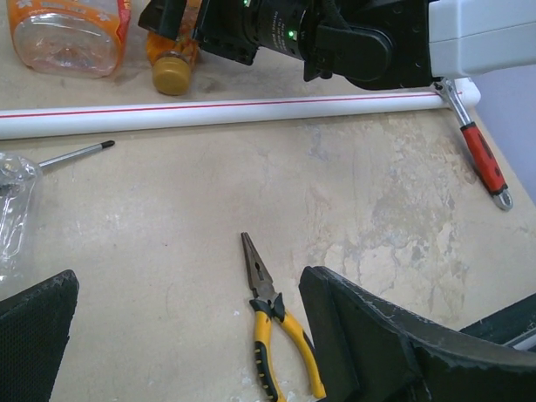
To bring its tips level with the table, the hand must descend 19.1 centimetres.
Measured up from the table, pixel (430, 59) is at 20.5 centimetres.
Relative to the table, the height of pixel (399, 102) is 1.8 centimetres.
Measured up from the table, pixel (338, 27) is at 18.6 centimetres.
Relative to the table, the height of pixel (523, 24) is 24.7 centimetres.
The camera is 33.1 centimetres above the table.
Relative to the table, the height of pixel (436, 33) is 21.9 centimetres.
